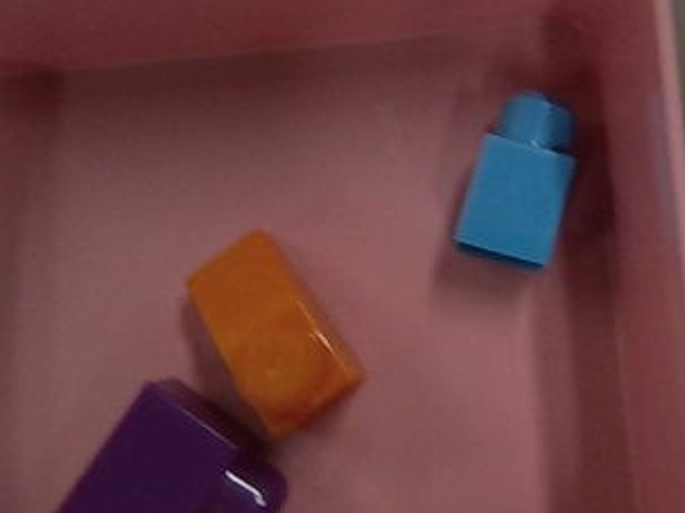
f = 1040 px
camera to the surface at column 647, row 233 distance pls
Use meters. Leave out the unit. 0.303
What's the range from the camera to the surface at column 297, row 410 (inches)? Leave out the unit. 13.3
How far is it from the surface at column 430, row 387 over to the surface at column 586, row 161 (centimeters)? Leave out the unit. 9.7
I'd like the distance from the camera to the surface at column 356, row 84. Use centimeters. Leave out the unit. 38.4
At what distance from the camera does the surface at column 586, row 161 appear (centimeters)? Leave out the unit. 36.7
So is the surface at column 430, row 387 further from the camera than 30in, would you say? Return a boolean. False
